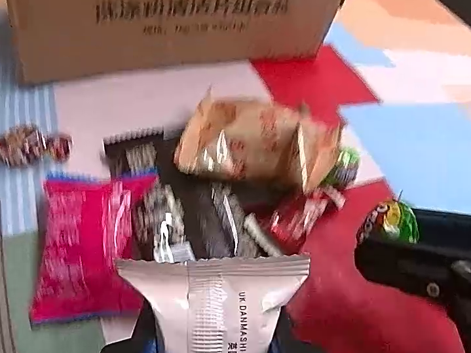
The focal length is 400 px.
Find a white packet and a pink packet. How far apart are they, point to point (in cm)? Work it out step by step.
White packet: pixel (215, 308), depth ≈ 9.8 cm
Pink packet: pixel (87, 217), depth ≈ 16.3 cm
Gap in the image plane ≈ 5.7 cm
Depth gap = 16.3 - 9.8 = 6.5 cm
Distance = √(gap in the image plane² + depth gap²) = √(5.7² + 6.5²) = 8.6 cm
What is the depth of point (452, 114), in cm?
31.4
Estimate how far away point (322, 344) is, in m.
0.179
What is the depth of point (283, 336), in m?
0.098
